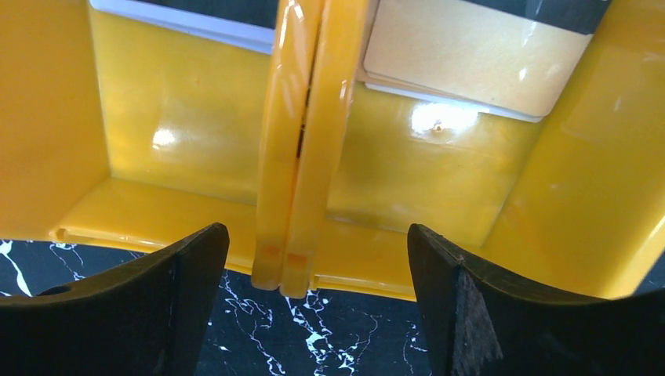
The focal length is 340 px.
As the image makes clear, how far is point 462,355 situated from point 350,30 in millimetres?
88

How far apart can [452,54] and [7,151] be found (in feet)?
0.613

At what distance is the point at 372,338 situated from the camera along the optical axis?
0.815 feet

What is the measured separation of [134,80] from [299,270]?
5.01 inches

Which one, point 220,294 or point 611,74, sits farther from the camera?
point 220,294

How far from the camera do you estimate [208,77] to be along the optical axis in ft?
0.536

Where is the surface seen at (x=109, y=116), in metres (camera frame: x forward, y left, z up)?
(0.175, 0.116, 0.039)

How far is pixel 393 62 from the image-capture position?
0.499 feet

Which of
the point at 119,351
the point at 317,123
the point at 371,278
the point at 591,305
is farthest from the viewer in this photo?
the point at 371,278

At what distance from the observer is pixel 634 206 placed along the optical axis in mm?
115

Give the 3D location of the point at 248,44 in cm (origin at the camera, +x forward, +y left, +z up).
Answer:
(15.5, 3.9, 6.7)

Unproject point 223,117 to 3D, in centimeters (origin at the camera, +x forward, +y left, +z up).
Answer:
(17.2, 5.6, 3.8)

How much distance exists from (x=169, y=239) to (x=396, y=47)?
0.140 metres

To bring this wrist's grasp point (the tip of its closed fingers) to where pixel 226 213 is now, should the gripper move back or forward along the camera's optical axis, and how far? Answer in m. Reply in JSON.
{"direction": "forward", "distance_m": 0.038}

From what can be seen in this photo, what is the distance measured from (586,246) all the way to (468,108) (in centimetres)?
7.6

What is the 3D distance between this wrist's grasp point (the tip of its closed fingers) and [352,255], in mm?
41

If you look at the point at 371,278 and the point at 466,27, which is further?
the point at 371,278

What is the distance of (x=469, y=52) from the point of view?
151 millimetres

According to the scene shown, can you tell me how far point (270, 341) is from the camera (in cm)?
25.7

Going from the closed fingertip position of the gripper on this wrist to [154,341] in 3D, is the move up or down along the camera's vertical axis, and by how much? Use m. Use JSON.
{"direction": "down", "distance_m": 0.022}

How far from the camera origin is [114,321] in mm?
72

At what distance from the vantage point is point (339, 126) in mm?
94

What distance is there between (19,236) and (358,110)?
0.160 meters

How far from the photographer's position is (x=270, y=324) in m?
0.248

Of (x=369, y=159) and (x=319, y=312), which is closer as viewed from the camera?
(x=369, y=159)

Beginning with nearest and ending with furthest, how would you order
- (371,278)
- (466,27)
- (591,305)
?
(591,305) → (466,27) → (371,278)

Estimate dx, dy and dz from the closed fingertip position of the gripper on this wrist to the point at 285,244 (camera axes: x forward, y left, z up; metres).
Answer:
(-0.033, 0.008, -0.001)
